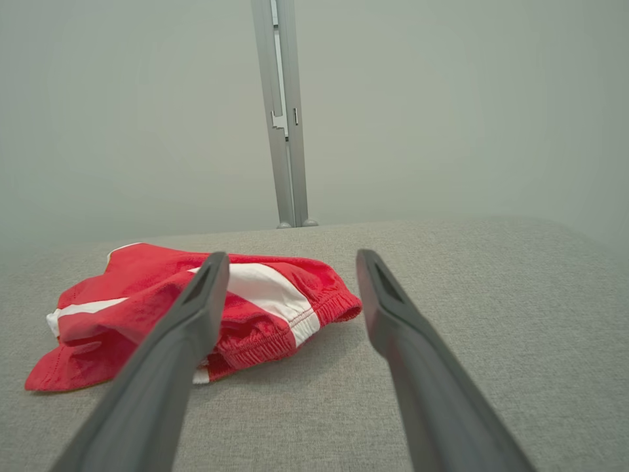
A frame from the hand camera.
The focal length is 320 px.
Q: the depth at pixel (396, 170)?
A: 750 mm
Q: please estimate depth for pixel (343, 309)
A: 248 mm
Q: Tell me how far into the scene pixel (293, 409) sits, measured from the camera.
A: 221 mm
